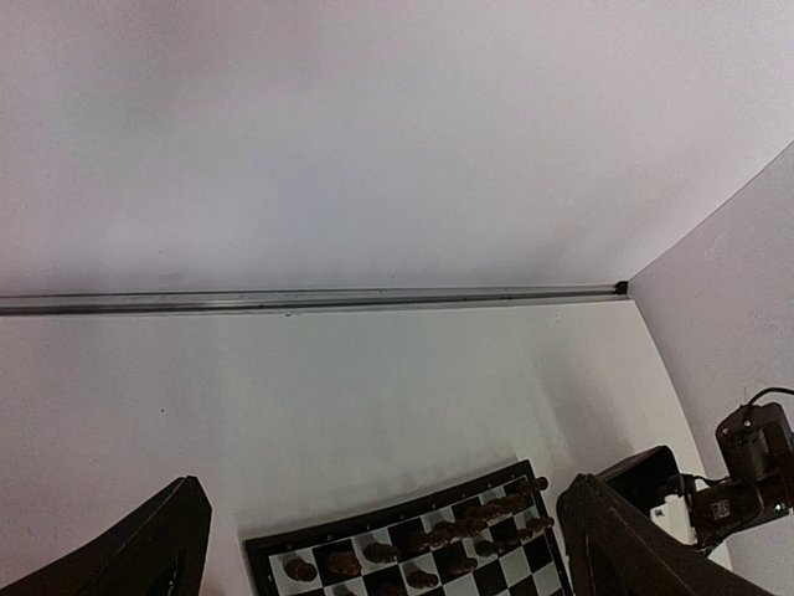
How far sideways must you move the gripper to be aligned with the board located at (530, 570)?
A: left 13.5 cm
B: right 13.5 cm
B
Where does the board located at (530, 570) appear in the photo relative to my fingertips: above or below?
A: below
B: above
A
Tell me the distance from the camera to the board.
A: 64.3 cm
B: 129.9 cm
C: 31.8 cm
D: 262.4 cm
C
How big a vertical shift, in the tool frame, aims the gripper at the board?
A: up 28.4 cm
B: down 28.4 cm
B
